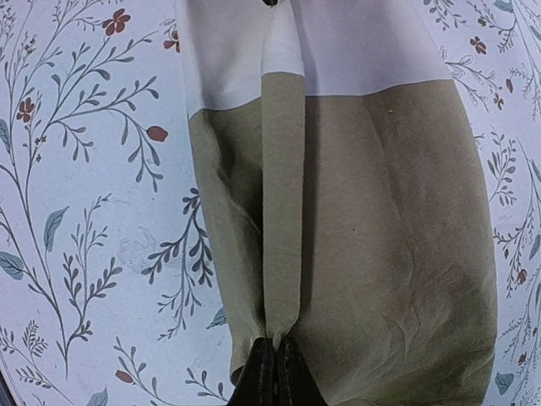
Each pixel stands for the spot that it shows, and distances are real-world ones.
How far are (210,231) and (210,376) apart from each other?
0.263 ft

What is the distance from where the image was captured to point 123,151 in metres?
0.130

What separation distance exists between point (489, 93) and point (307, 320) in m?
0.192

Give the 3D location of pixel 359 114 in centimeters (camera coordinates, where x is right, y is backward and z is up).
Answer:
(4.3, -13.4, 4.3)

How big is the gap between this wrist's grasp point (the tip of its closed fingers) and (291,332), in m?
0.026

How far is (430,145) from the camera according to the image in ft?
0.447

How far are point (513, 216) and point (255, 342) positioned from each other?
7.38 inches

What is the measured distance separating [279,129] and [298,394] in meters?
0.095

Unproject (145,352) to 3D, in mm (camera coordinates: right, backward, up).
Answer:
(-66, -126, -79)

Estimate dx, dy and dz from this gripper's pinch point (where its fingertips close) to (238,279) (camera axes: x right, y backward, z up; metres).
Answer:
(-0.015, -0.017, 0.021)

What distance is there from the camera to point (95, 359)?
123mm

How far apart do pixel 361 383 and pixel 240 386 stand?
99 mm

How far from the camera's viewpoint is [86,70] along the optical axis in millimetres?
130

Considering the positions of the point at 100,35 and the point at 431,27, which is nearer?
the point at 100,35

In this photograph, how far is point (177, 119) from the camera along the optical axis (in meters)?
0.134

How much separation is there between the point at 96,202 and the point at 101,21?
0.367ft

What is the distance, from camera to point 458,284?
13.2 centimetres

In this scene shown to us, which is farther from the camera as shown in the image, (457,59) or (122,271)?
(457,59)

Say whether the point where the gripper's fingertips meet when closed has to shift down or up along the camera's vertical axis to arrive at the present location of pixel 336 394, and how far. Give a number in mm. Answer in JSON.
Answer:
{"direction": "down", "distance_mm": 50}

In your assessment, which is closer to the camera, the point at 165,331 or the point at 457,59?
the point at 165,331

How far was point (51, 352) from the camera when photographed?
0.393ft

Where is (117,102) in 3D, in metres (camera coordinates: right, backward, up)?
(-0.081, -0.131, 0.052)

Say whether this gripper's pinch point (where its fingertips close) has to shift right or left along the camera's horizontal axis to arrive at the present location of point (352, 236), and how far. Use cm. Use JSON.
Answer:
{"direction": "right", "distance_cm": 3.5}

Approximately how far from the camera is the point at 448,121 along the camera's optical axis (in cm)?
13.8

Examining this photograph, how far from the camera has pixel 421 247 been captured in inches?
5.23
